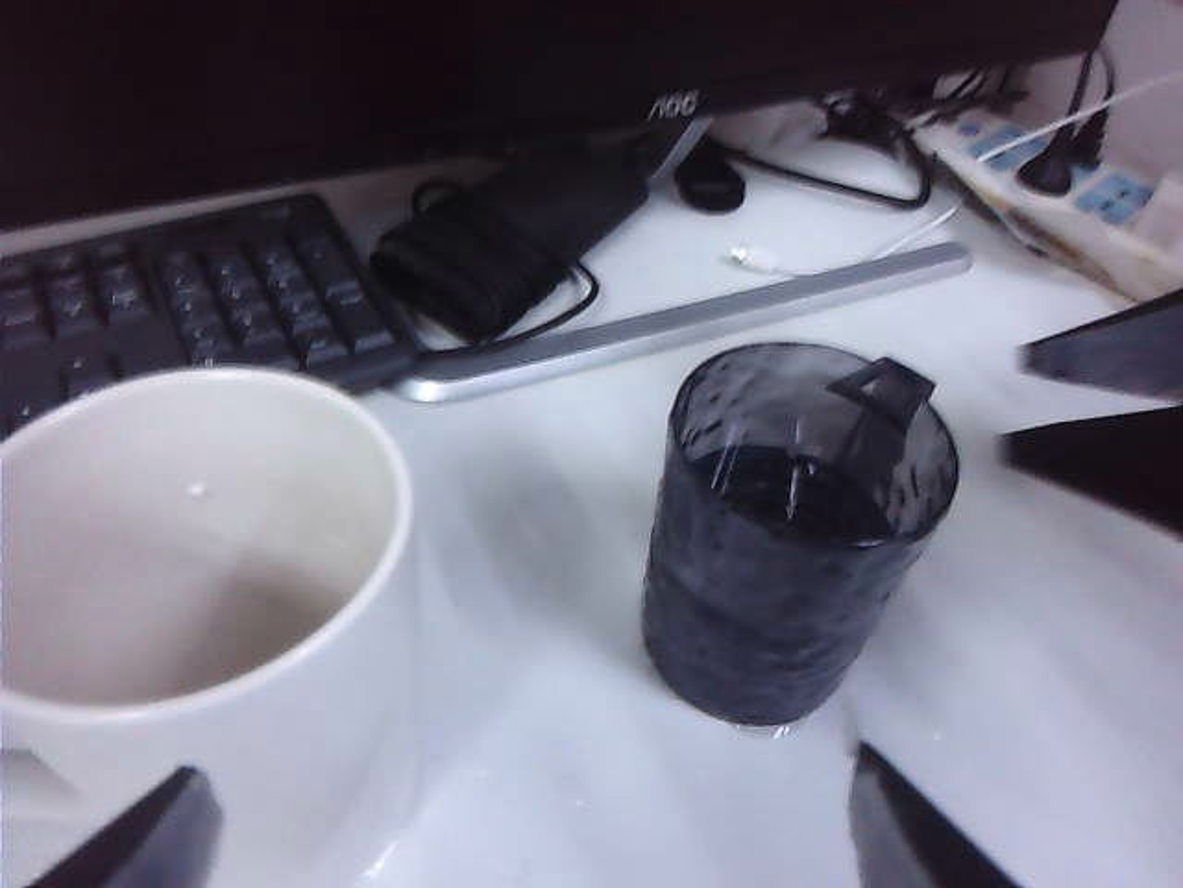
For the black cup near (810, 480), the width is 6.7 centimetres.
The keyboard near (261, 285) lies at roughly 35.9 centimetres from the camera.
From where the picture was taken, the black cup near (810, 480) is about 24.5 centimetres away.
